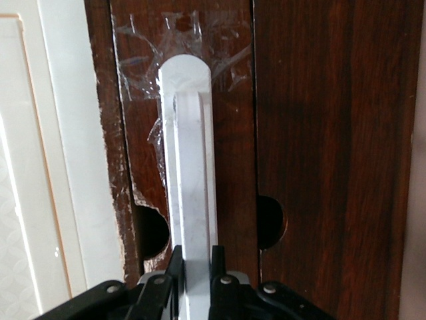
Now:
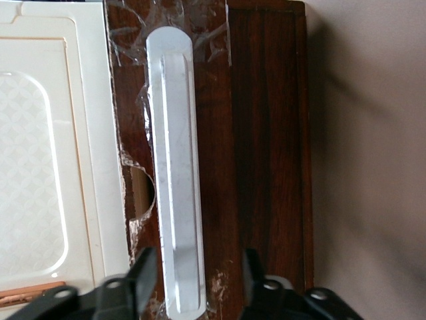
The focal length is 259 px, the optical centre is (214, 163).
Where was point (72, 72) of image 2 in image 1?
[37, 73]
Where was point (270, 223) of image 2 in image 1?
[338, 298]
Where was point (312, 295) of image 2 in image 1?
on the gripper
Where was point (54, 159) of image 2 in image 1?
[19, 206]
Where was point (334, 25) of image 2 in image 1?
out of view
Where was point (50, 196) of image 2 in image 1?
[17, 259]
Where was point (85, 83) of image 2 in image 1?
[58, 91]
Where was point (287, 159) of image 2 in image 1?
[372, 207]
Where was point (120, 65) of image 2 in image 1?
moved
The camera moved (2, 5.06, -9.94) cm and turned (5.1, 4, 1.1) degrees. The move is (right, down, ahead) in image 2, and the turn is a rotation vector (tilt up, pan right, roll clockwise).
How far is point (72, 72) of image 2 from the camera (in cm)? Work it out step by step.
Same point in image 1: (37, 73)
Lens distortion: small
Without the rotation = (37, 73) rotated by (-5.1, -4, -1.1) degrees = (13, 98)
Disparity in x = 13 - 72 = -59 px
Pixels from centre = 13 - 214 = -201 px
Depth = (focal length × move right - pixels from centre × move ahead) / disparity = (259 × 2 - (-201) × (-9.94)) / (-59) = (518 - 1997.94) / (-59) = -1479.94 / (-59) = 25.1 cm
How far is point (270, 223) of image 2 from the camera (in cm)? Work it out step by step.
Same point in image 1: (338, 298)
Lens distortion: small
Without the rotation = (338, 298) rotated by (-5.1, -4, -1.1) degrees = (325, 322)
Disparity in y = 322 - 223 = 99 px
Pixels from centre = 322 - 163 = 159 px
Depth = (focal length × move down - pixels from centre × move ahead) / disparity = (259 × 5.06 - 159 × (-9.94)) / 99 = (1310.54 - (-1580.46)) / 99 = 2891 / 99 = 29.2 cm
